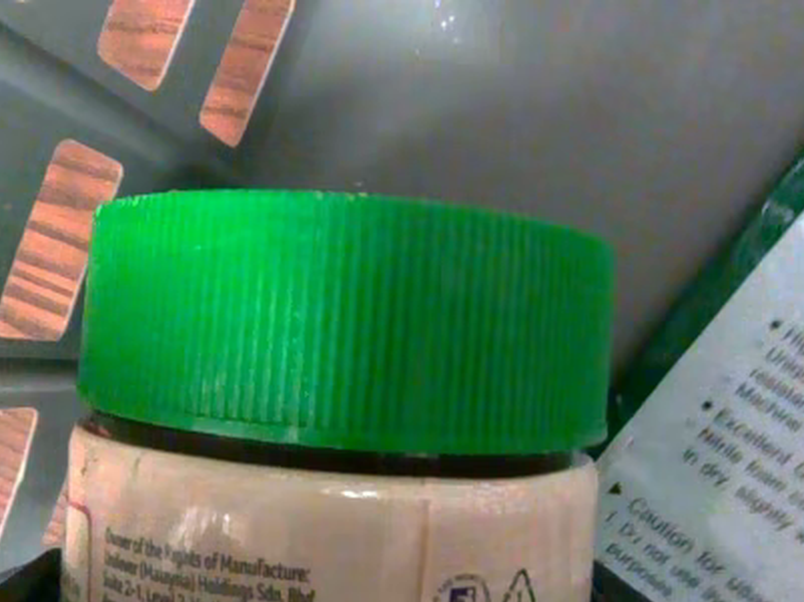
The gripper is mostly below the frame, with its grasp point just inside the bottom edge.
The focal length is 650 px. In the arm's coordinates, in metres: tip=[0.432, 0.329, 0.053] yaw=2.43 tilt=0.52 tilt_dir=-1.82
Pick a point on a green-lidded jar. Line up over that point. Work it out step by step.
Green-lidded jar: at (345, 344)
Spot straight below the gripper: (311, 592)
Error right in the picture ≈ 0.012 m
Error up in the picture ≈ 0.035 m
Picture right, in the arm's axes = (cos(yaw), sin(yaw)) = (cos(2.43), sin(2.43)) = (-0.757, 0.653)
Picture up, in the arm's axes = (-sin(yaw), cos(yaw)) = (-0.653, -0.757)
Move = error right × picture right + error up × picture up = 0.012 × (-0.757, 0.653) + 0.035 × (-0.653, -0.757) = (-0.032, -0.019) m
Target = tip + move = (0.432, 0.329) + (-0.032, -0.019) = (0.400, 0.310) m
Distance to move = √((-0.032)² + (-0.019)²) = 0.037 m
Lined up before the move (within 0.02 m)? 0.037 ≥ 0.02, so no
